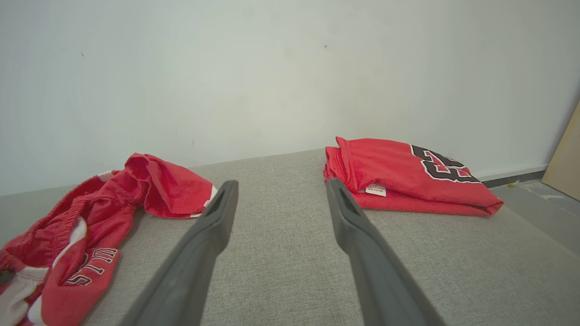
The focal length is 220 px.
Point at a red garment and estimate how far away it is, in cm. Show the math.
Position in the image: (432, 186)
Endpoints: (324, 170), (480, 182)
Span in the image = sqrt((480 - 324)^2 + (182 - 170)^2) = 156 px
True span: about 20.4 cm
Depth = focal length * true span / span in the image = 220 * 20.4 / 156 = 28.8 cm
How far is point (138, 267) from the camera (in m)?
0.224
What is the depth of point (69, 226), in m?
0.217
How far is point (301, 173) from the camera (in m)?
0.368
